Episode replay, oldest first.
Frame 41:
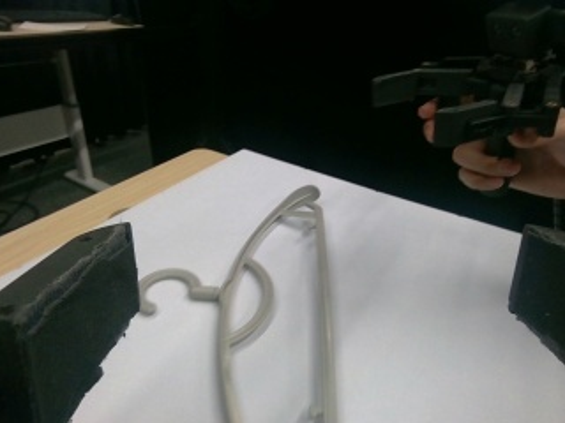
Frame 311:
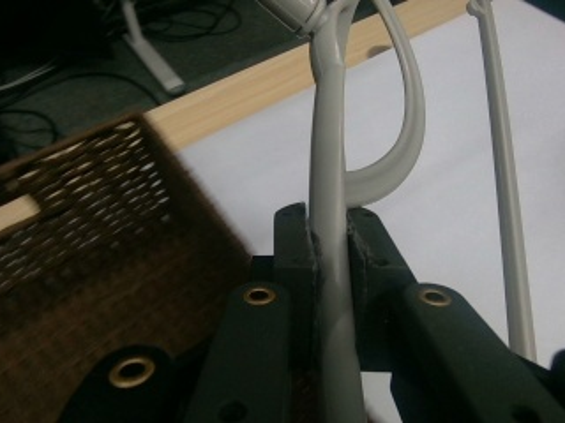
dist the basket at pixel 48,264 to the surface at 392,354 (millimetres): 321
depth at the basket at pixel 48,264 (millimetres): 315
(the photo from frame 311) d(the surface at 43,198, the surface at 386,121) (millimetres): 347
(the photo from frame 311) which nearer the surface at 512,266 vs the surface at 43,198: surface at 512,266
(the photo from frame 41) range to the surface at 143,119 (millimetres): 2585
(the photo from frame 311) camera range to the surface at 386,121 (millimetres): 440
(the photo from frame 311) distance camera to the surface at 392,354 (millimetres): 75
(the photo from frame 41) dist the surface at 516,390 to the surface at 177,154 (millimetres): 1600
